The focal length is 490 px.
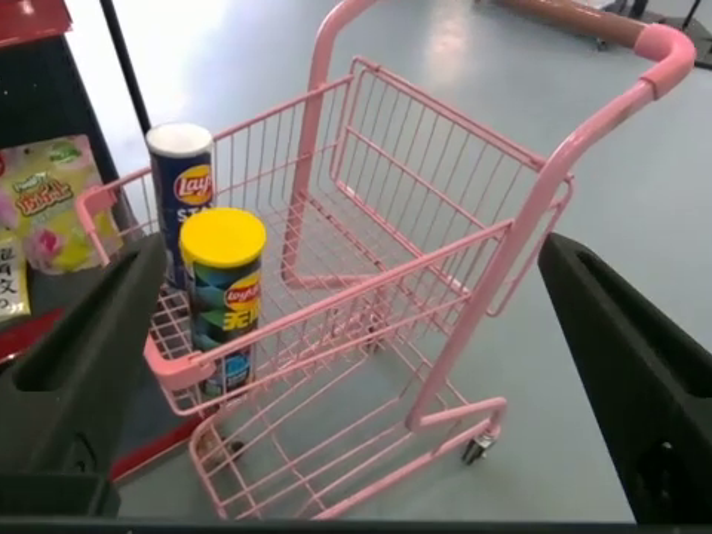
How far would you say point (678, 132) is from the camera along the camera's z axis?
2077 millimetres

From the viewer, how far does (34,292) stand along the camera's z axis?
70.5cm

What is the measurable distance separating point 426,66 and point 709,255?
4.991ft

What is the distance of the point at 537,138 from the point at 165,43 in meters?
1.897

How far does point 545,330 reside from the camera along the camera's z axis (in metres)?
1.320

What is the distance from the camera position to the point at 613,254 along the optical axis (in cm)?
156.9

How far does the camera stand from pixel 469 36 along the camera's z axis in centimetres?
276.2

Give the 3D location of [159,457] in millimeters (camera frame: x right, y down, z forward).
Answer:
(-417, 404, 996)

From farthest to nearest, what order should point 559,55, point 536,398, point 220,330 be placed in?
point 559,55 → point 536,398 → point 220,330

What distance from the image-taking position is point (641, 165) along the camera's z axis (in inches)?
75.17

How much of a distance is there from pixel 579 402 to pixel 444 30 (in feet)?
7.653

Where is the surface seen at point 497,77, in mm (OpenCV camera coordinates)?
(674, -913, 2448)

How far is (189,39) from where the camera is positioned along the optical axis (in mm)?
2535

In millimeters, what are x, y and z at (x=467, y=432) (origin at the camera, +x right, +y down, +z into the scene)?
(233, 355, 1068)

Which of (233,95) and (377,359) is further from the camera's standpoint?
(233,95)

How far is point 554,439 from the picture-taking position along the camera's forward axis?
1.122 metres

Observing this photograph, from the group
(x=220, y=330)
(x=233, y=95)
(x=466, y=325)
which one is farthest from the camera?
(x=233, y=95)

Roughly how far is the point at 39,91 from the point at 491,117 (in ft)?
6.036

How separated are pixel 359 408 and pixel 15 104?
0.894 m

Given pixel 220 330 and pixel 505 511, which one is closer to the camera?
pixel 220 330

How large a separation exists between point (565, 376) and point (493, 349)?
17.5cm

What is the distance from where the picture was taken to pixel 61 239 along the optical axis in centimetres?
70.5

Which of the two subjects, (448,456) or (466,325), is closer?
(466,325)
